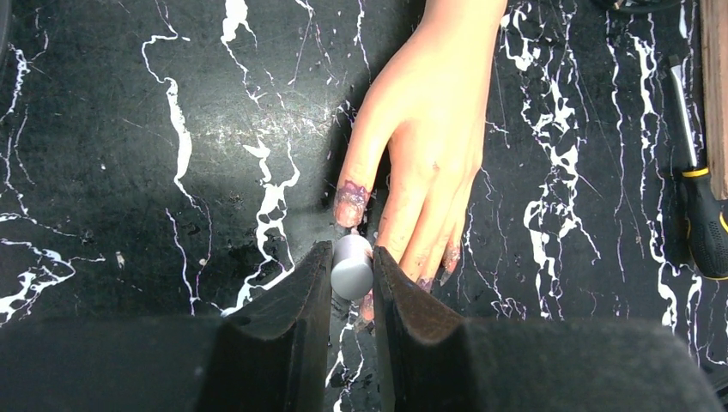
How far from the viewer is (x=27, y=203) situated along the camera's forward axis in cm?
16.3

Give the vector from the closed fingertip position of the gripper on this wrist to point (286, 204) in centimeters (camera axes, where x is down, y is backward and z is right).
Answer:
(-2.0, -5.5, -3.7)

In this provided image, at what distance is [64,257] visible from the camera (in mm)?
169

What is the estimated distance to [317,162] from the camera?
20.9cm

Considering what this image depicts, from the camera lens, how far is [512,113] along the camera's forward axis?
0.256 metres

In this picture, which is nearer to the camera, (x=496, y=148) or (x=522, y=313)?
(x=496, y=148)

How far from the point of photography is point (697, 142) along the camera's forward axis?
334mm

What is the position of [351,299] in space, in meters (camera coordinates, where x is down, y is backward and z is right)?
(0.033, -0.137, -0.002)

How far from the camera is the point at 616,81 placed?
291 millimetres

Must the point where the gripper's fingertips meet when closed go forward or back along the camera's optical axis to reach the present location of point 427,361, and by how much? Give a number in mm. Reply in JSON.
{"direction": "back", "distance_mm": 104}

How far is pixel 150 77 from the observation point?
0.579 ft

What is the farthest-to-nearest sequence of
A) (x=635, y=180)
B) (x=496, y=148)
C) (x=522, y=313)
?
(x=635, y=180) → (x=522, y=313) → (x=496, y=148)

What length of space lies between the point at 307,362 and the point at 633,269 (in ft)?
1.147

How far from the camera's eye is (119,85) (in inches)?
6.77

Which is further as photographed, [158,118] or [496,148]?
[496,148]

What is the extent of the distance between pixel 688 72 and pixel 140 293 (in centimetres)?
45.2

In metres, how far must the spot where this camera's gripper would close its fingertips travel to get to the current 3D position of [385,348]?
0.065

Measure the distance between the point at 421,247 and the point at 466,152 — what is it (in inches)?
2.27

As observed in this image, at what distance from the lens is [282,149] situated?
202 millimetres

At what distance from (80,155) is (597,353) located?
205mm

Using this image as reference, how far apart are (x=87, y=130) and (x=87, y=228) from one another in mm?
45

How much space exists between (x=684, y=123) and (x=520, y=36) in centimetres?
18.5

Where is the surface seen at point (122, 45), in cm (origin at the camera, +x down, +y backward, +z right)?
(-7.6, -17.1, -11.0)

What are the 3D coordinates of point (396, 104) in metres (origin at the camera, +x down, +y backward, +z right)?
(-0.052, -0.184, 0.019)

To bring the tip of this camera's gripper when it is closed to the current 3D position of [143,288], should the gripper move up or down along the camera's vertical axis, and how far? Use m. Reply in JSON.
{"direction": "down", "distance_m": 0.022}

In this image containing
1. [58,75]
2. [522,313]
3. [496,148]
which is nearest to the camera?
[58,75]

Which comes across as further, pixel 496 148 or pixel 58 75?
pixel 496 148
